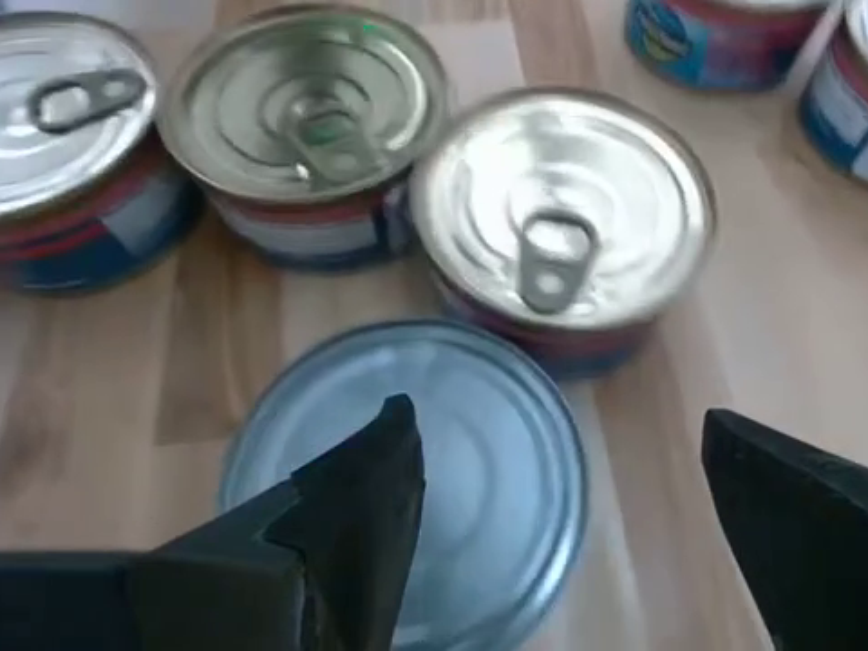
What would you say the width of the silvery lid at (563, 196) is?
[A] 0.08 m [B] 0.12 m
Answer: [A]
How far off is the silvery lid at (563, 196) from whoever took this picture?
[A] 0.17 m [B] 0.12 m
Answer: [A]
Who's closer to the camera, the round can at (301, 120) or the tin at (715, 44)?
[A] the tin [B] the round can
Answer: [B]
